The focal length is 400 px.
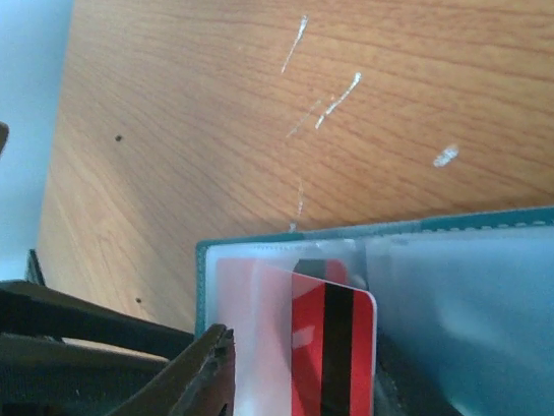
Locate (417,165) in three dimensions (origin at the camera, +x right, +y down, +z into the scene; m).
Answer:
(0.033, -0.010, 0.092)

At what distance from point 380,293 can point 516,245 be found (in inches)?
1.26

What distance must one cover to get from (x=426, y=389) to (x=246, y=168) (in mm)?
101

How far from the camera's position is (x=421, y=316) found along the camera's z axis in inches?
3.29

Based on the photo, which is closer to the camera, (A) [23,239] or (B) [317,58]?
(B) [317,58]

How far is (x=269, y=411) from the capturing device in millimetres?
113

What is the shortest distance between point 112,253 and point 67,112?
7.21 inches

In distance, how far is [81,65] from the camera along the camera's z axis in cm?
33.8

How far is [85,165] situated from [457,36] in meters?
0.29

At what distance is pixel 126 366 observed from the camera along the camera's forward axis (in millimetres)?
114

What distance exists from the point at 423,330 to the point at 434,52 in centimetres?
6.3

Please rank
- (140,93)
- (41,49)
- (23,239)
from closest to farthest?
(140,93), (41,49), (23,239)

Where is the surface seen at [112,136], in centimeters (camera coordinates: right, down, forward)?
(-10.9, -4.7, 26.7)

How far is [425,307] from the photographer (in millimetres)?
83

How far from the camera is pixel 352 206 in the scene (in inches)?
4.22

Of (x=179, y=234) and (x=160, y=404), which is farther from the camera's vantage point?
(x=179, y=234)

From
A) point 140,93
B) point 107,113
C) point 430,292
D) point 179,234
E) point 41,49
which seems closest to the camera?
point 430,292

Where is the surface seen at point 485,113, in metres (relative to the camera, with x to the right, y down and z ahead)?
(0.043, -0.020, 0.080)

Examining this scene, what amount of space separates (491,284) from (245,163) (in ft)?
0.31

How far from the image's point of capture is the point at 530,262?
0.225 ft

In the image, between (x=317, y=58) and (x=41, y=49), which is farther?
(x=41, y=49)

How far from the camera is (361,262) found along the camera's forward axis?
9.8cm

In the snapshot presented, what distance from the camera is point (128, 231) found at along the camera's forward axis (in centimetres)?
23.6
